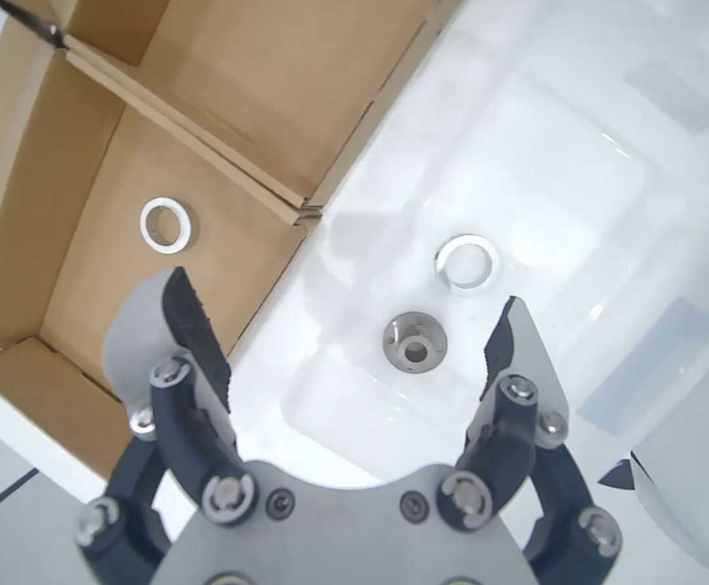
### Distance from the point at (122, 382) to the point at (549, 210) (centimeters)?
29

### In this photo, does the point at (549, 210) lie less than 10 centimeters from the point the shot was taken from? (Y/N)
N

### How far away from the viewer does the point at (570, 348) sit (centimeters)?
27

